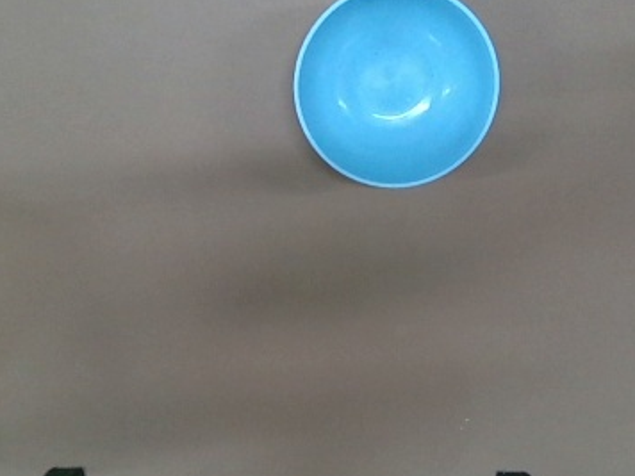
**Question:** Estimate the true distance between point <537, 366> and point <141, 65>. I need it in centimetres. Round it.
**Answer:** Close to 39 cm.

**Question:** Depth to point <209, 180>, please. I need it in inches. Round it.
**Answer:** Close to 20 in.

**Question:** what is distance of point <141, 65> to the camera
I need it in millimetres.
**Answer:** Estimated at 492 mm.

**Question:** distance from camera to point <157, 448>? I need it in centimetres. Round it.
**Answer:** I'd say 59 cm.

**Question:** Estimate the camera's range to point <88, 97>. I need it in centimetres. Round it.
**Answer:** About 50 cm from the camera.

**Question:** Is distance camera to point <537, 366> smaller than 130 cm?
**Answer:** yes

